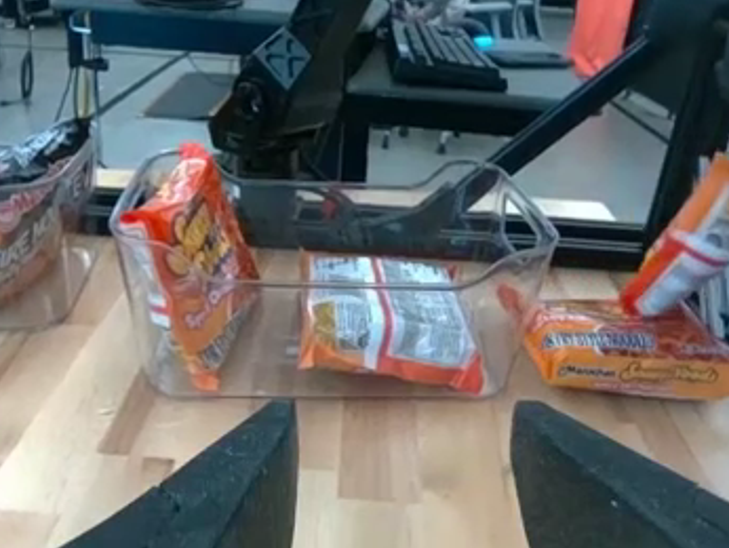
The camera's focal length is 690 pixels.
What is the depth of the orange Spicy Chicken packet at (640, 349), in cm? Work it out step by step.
Actual span ≈ 4.9 cm
Edge pixels: (636, 395), (643, 319)
Span in the image = √((643 − 636)² + (395 − 319)²) = 76 px
Depth = focal length × actual span / span in the image = 690 × 4.9 / 76 = 44.5 cm
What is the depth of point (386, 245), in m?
0.591
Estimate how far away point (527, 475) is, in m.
0.098
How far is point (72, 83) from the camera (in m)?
1.058
